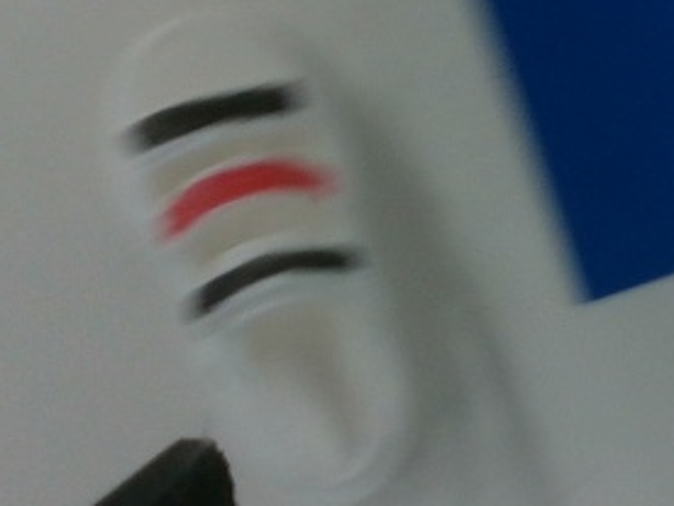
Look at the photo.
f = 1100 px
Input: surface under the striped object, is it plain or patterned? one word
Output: Plain
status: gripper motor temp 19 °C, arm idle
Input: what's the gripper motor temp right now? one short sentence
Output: The gripper motor is at 19 °C.
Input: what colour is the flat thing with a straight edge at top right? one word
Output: Blue
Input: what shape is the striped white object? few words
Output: long with rounded ends
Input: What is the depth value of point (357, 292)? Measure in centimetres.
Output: The z-distance from the camera to point (357, 292) is 24.8 centimeters.
